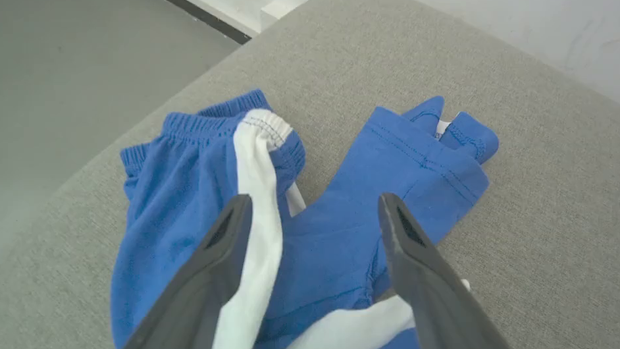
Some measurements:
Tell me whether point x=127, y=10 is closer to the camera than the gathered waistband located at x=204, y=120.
No

